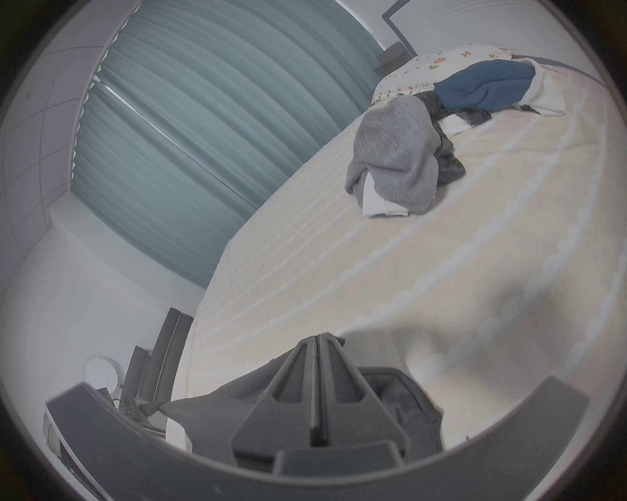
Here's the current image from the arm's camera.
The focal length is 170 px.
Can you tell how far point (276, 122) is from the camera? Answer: around 42.5 inches
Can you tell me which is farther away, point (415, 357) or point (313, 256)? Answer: point (313, 256)
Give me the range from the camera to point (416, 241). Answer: around 7.7 inches
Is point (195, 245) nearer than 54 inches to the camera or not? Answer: no
